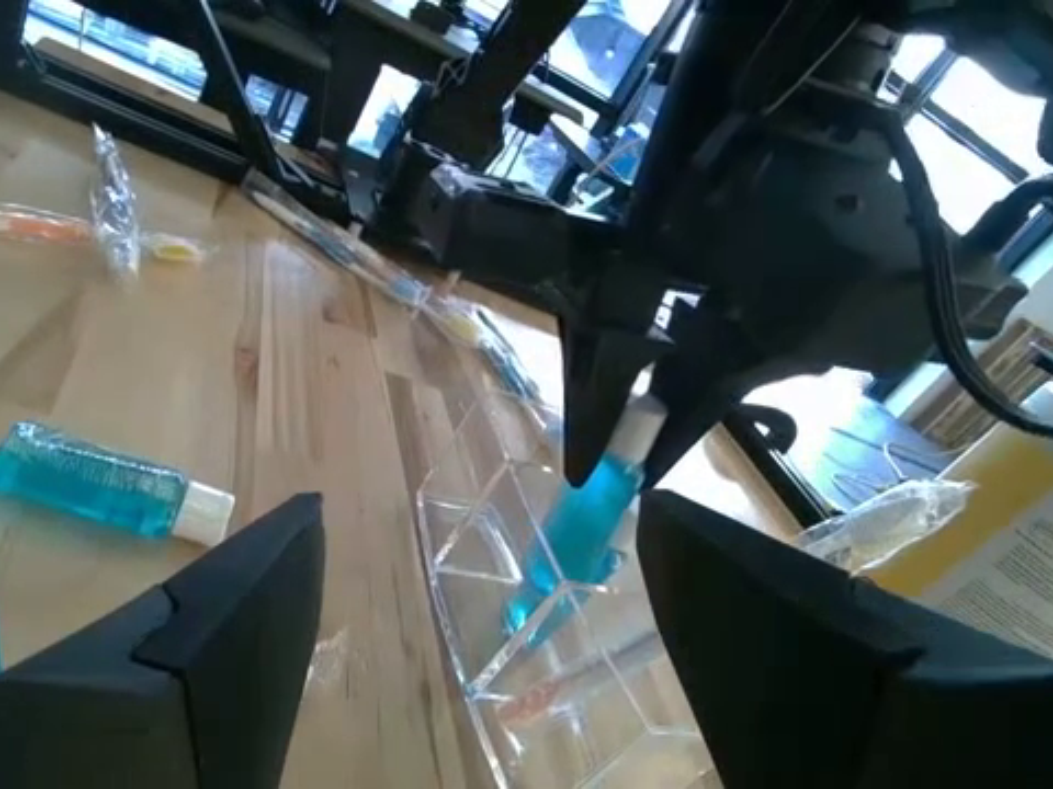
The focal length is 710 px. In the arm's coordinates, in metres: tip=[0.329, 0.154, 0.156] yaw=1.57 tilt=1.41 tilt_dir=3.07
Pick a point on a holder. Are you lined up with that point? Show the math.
Holder: pixel (580, 744)
Where the gripper would land if lowered straight down: below the picture
Error right in the picture ≈ 0.141 m
Error up in the picture ≈ 0.103 m
Picture right, in the arm's axes = (cos(yaw), sin(yaw)) = (cos(1.57), sin(1.57)) = (0.001, 1.000)
Picture up, in the arm's axes = (-sin(yaw), cos(yaw)) = (-1.000, 0.001)
Move = error right * picture right + error up * picture up = 0.141 * (0.001, 1.000) + 0.103 * (-1.000, 0.001) = (-0.103, 0.141) m
New position = tip + move = (0.329, 0.154) + (-0.103, 0.141) = (0.226, 0.295) m
Distance to move = sqrt((-0.103)^2 + 0.141^2) = 0.175 m
Lined up (within 0.02 m)? 0.175 >= 0.02, so no
